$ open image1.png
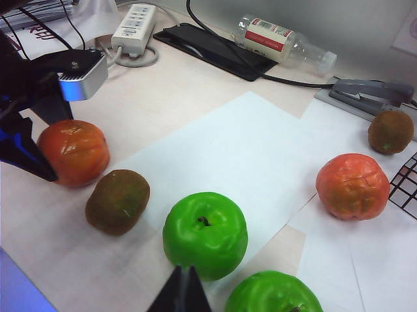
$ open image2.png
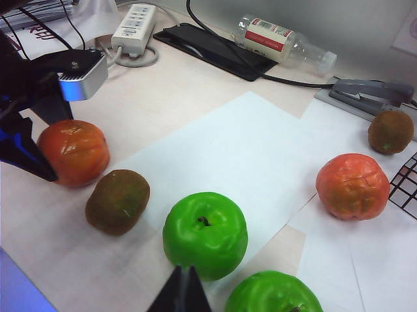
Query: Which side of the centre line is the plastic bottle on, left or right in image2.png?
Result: right
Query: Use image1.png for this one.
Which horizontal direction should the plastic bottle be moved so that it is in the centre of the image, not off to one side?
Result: left
